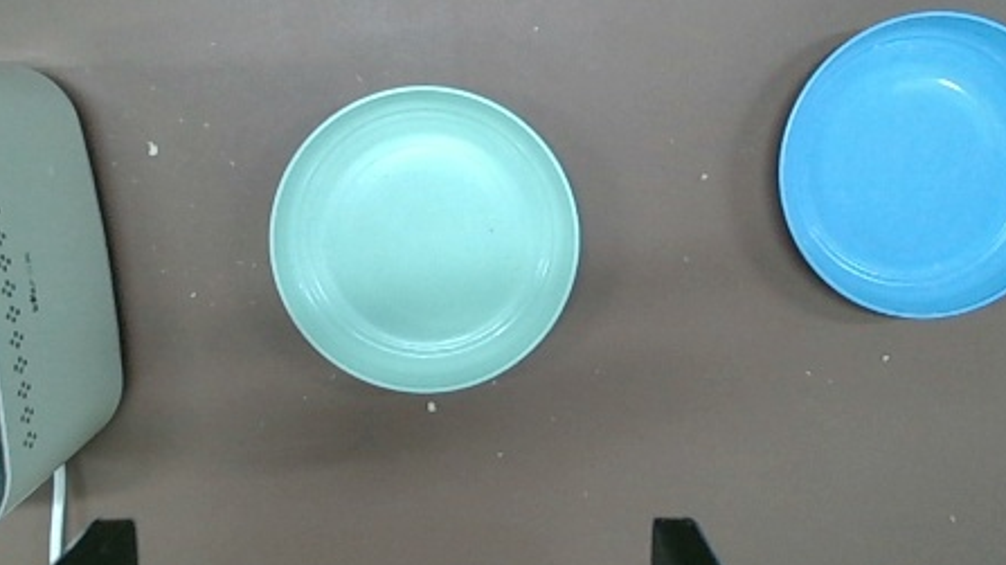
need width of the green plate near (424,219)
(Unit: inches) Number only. 7.8
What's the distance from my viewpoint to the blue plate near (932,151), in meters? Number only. 0.573
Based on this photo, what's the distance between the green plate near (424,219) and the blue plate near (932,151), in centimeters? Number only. 33.9
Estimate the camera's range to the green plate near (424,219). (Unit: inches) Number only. 22.7
